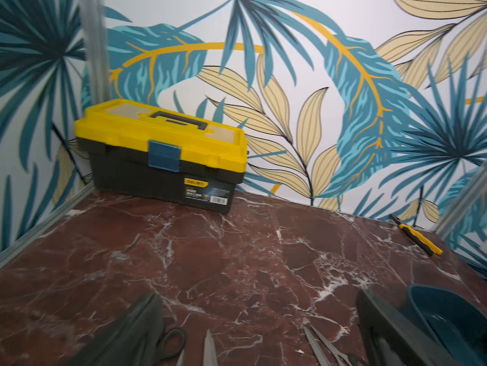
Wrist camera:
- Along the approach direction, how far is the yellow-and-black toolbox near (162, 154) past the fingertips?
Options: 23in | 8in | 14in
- 14in
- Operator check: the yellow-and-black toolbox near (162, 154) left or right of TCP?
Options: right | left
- left
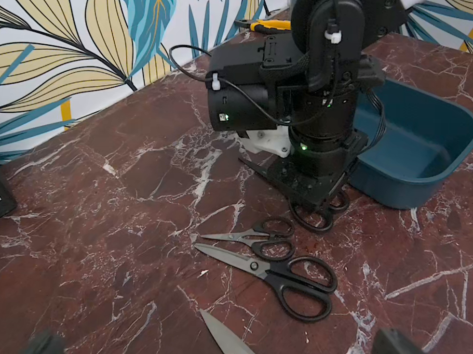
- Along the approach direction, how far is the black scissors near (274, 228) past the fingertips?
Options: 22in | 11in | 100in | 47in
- 11in
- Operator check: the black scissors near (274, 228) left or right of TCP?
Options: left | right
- right
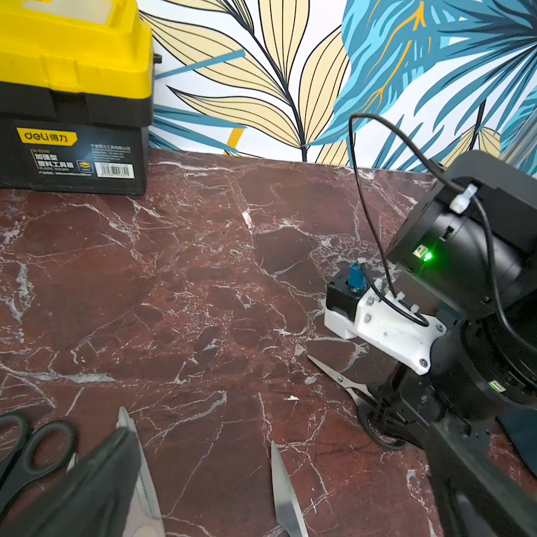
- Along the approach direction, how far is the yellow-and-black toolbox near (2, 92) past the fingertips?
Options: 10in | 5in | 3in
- 10in
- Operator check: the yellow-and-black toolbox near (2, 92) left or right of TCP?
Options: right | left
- left
